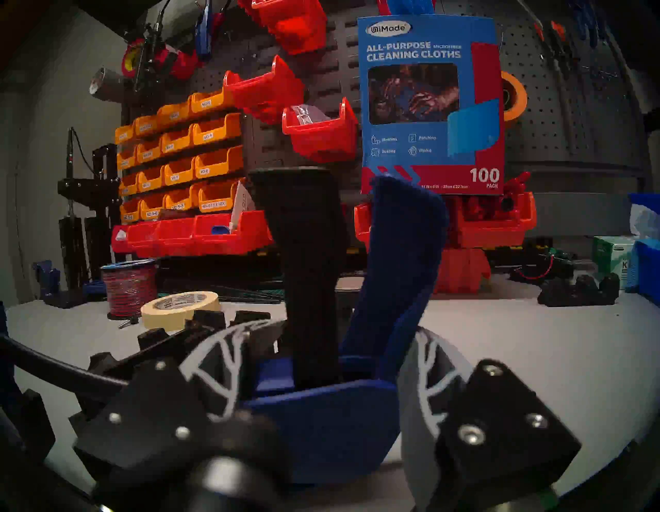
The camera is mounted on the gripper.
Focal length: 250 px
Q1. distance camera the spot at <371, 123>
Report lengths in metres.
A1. 0.31

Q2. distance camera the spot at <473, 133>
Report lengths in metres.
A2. 0.28

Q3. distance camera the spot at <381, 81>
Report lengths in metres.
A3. 0.29

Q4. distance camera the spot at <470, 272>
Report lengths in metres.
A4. 0.37

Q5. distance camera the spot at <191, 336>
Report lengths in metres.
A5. 0.17

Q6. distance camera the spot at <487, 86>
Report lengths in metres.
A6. 0.26

